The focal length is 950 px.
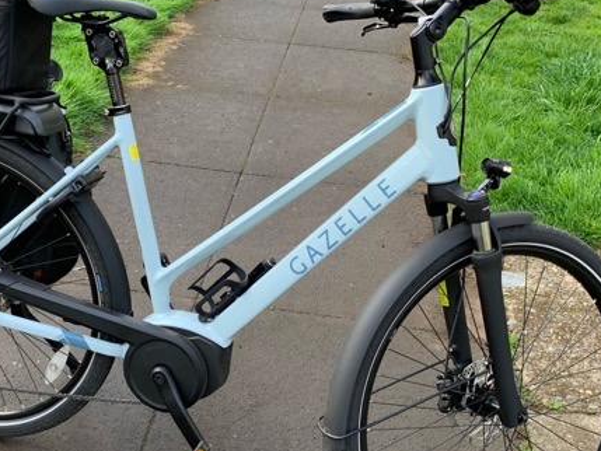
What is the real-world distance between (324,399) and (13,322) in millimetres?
1126

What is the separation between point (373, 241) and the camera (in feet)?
14.3

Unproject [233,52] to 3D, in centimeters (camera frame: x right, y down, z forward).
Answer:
(-48, -123, 679)

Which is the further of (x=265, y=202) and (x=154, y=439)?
(x=154, y=439)

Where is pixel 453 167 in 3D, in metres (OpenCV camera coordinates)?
(0.37, -0.14, 2.39)

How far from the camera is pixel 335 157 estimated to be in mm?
2431

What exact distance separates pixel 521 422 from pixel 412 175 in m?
0.73

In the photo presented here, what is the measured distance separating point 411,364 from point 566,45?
4.19 metres

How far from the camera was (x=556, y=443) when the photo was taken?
3.09 m

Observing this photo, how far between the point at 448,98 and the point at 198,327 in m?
0.90

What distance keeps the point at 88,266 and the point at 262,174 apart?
2300 mm

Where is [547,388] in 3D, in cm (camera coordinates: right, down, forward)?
(85, 57, 337)

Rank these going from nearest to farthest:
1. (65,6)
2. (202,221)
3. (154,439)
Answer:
(65,6) < (154,439) < (202,221)

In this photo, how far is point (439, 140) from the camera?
2374mm

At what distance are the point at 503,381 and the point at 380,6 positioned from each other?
99cm

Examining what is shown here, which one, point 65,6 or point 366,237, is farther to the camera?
point 366,237

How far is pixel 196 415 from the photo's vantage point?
10.3 ft

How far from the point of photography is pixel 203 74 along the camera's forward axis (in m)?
6.30

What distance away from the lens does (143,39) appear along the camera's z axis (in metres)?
6.73

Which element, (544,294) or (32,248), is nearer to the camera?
(32,248)

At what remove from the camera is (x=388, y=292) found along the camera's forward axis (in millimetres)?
2270

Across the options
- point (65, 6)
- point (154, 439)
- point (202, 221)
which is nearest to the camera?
point (65, 6)

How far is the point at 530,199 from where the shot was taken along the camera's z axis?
4.60 metres
